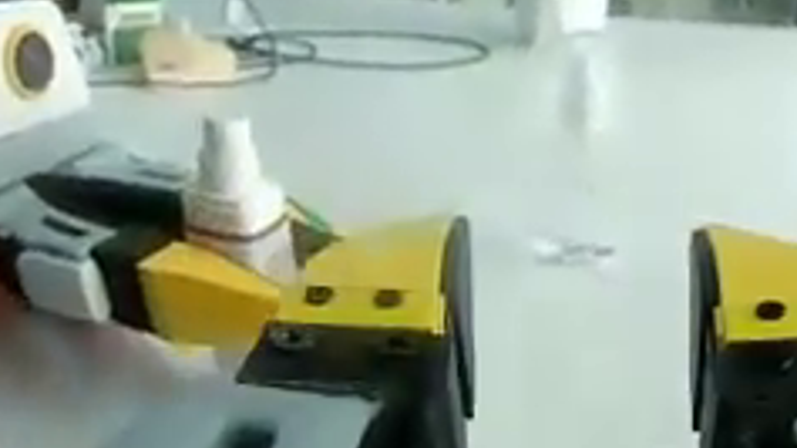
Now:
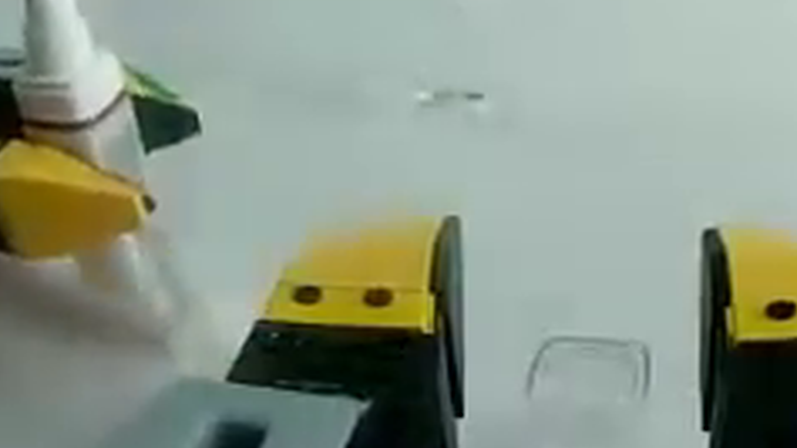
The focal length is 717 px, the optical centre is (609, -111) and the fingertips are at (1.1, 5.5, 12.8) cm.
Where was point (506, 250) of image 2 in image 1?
[617, 384]
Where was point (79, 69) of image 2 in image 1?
[244, 192]
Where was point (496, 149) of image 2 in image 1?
[618, 300]
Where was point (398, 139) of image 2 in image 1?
[526, 285]
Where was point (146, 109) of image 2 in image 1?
[301, 233]
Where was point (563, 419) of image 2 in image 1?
out of view
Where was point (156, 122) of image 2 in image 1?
[307, 244]
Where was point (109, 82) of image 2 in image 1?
[272, 207]
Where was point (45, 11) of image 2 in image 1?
[222, 142]
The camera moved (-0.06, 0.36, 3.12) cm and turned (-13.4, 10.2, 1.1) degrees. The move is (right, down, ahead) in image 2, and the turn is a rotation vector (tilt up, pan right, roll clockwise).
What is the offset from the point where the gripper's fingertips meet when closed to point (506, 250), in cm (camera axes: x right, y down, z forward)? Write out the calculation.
Same point in image 1: (617, 384)
Lens distortion: too large to triangulate
Depth by eye: about 22.8 cm
Right of the camera: about -3.6 cm
Down from the camera: about 12.8 cm
From the fingertips = (right, down, depth) - fingertips = (-3.6, 12.8, 22.8) - (1.1, 5.5, 12.8) = (-4.7, 7.3, 10.0) cm
Is that point where the fingertips would close? no
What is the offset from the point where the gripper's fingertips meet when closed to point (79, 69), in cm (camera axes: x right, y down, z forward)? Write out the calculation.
Same point in image 1: (244, 192)
Lens distortion: too large to triangulate
Depth by eye: about 14.1 cm
Right of the camera: about -13.5 cm
Down from the camera: about 4.6 cm
From the fingertips = (right, down, depth) - fingertips = (-13.5, 4.6, 14.1) - (1.1, 5.5, 12.8) = (-14.6, -0.9, 1.3) cm
Is that point where the fingertips would close? no
